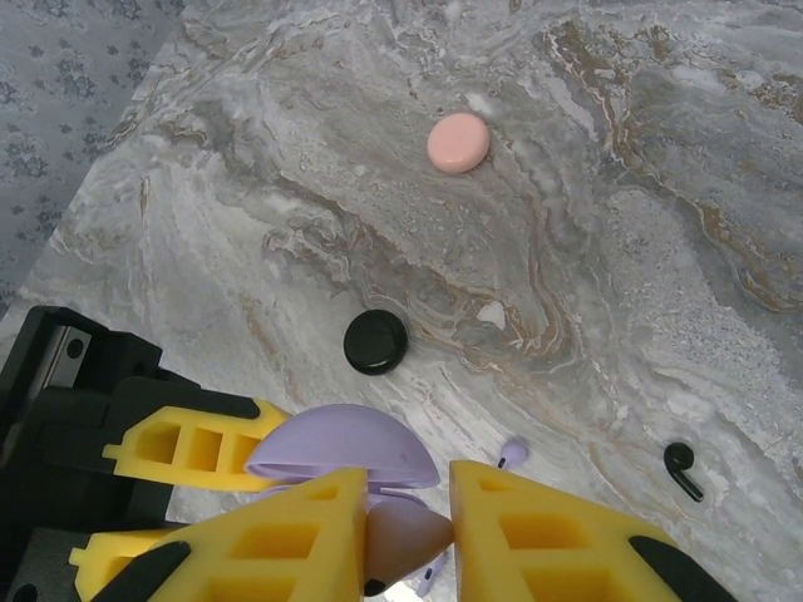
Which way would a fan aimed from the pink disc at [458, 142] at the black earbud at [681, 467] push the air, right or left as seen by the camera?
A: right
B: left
A

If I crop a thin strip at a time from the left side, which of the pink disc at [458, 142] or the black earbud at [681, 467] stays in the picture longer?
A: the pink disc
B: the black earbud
B

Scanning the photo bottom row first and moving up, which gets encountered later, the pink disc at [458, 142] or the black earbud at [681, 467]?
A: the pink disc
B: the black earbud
A

